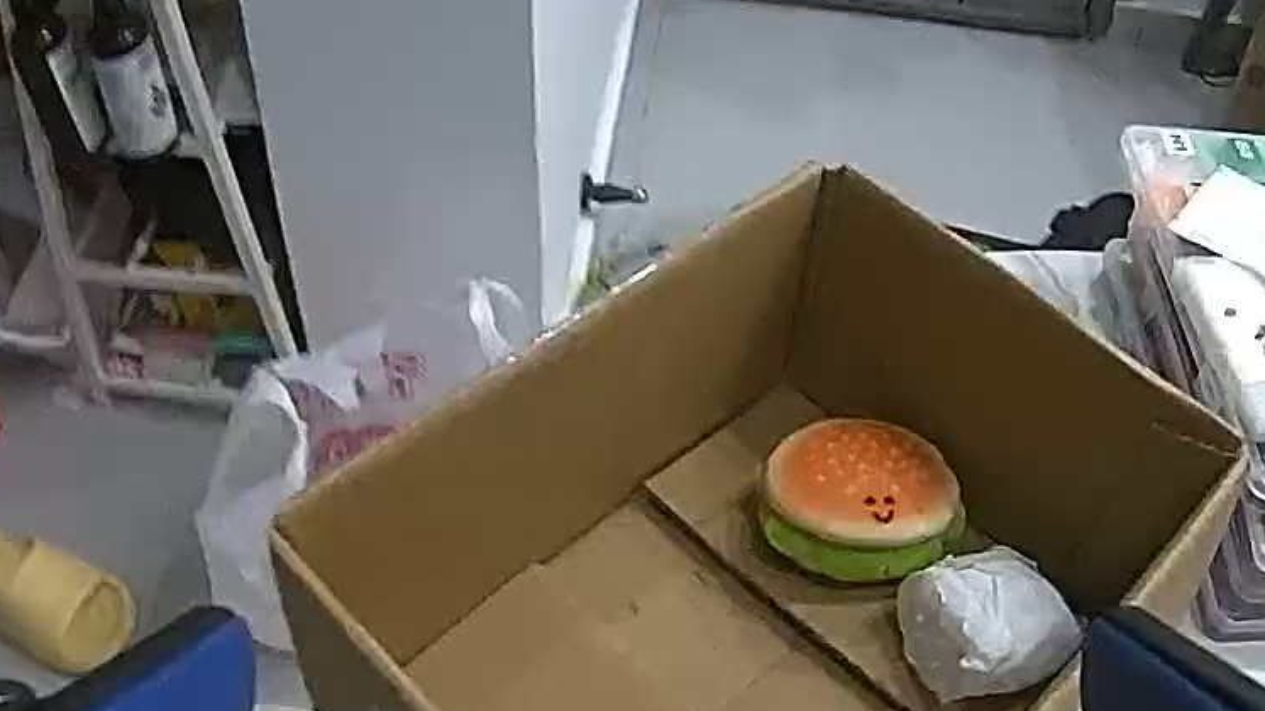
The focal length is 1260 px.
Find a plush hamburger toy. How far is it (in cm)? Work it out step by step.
Position in the image: (859, 498)
Endpoints: (757, 501), (959, 501)
Size in the image = 959 - 757 = 202 px
Physical size ≈ 6.0 cm
Distance = focal length × physical size / size in the image = 1260 × 6.0 / 202 = 37.4 cm
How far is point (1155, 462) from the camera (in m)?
0.327
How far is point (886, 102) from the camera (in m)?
1.782
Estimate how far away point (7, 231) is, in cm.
118.3
